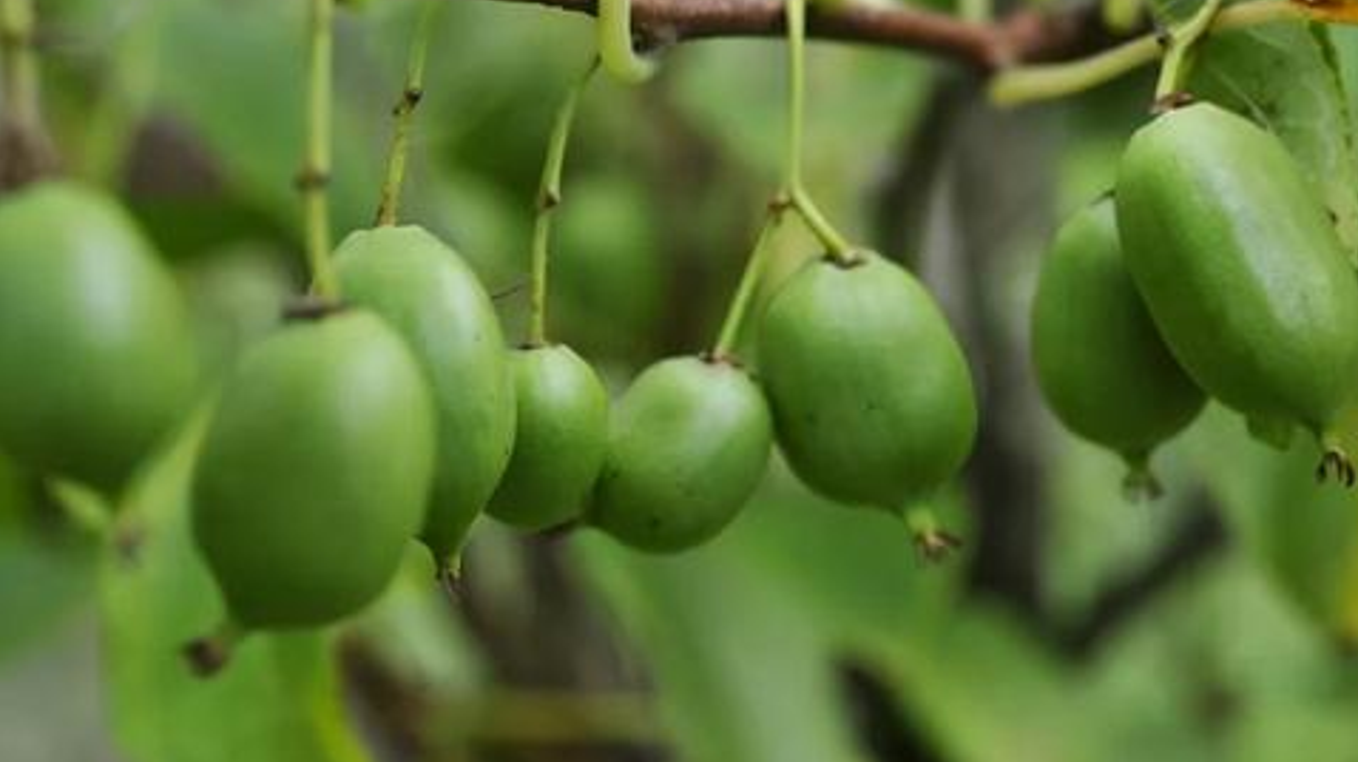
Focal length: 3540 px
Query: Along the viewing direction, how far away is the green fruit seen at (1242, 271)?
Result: 8.9 in
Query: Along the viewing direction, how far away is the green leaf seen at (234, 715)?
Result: 11.9 in
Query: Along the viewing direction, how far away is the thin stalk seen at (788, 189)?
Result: 9.7 in
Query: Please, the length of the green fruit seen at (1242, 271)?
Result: 1.0 in
